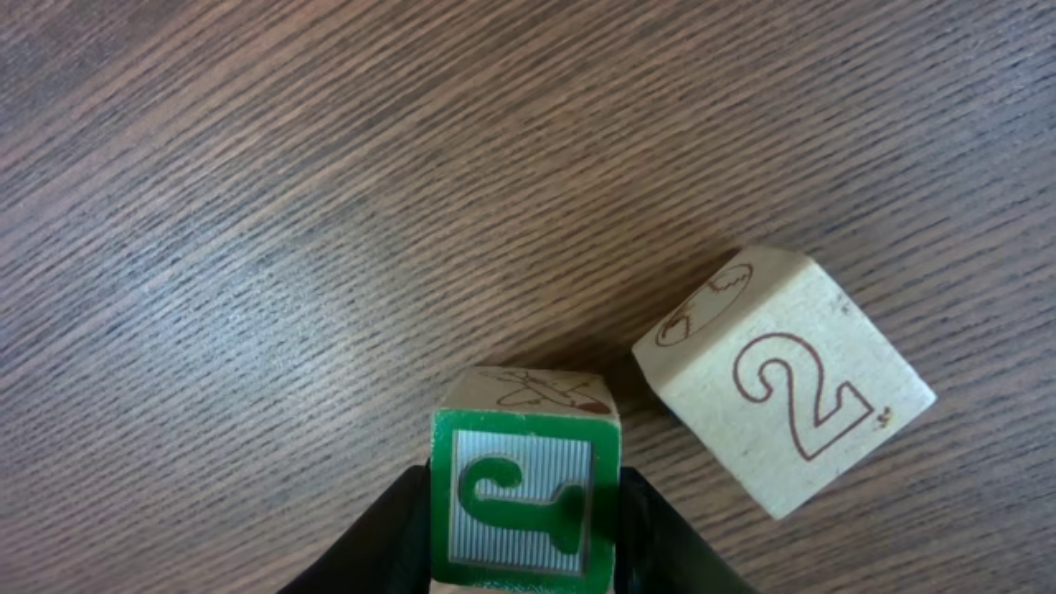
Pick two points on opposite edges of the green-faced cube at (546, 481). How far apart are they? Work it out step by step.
True size ≈ 2.9 cm
Opposite edges: (432, 475), (618, 485)
Size in pixels = sqrt((618 - 432)^2 + (485 - 475)^2) = 186 px
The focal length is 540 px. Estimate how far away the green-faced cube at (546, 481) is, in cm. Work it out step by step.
Distance = focal length * true size / size in pixels = 540 * 2.9 / 186 = 8.4 cm
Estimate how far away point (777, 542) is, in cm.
11.3
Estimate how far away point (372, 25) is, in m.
0.107
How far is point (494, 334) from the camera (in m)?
0.113
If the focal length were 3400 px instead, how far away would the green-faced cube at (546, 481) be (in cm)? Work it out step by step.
Distance = focal length * true size / size in pixels = 3400 * 2.9 / 186 = 53.0 cm
